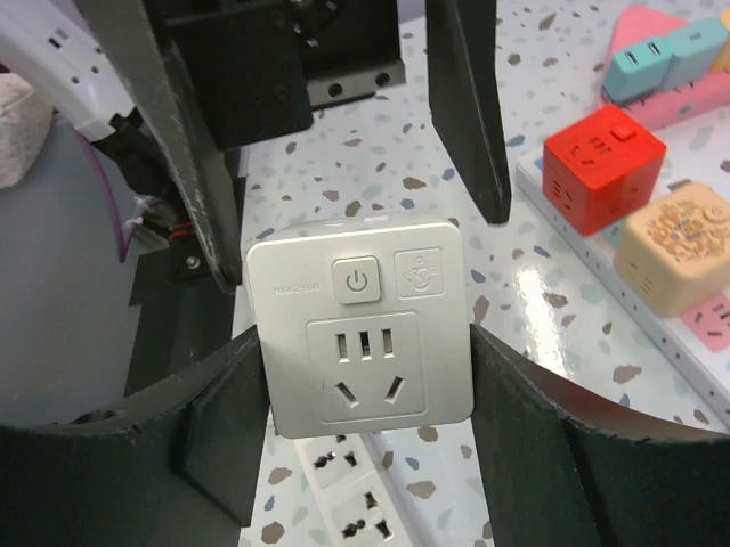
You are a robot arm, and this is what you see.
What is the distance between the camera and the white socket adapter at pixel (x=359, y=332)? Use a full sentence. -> Relative to the camera, the white socket adapter at pixel (x=359, y=332) sits at a depth of 124 millimeters.
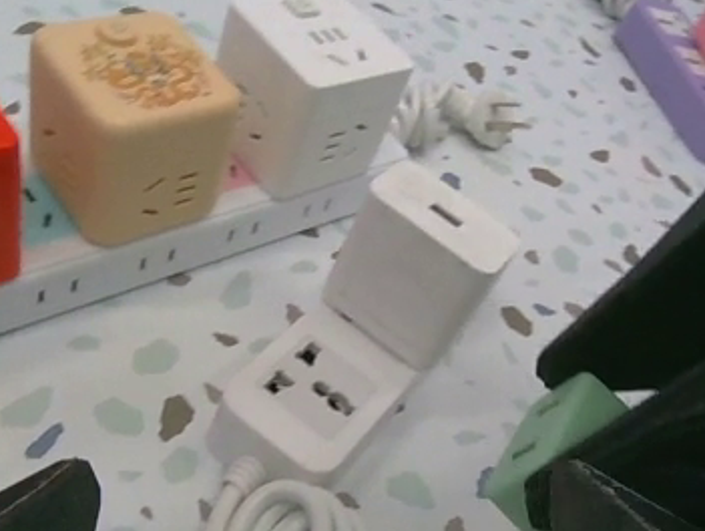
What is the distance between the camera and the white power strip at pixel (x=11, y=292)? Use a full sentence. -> Relative to the camera, the white power strip at pixel (x=11, y=292) sits at a depth of 274 millimeters.
